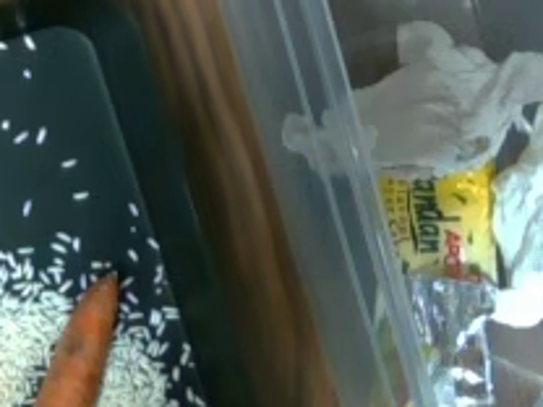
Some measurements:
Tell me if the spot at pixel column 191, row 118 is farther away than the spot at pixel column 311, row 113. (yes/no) Yes
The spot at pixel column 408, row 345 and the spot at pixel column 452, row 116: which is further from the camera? The spot at pixel column 452, row 116
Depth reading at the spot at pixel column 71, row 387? 0.324 m
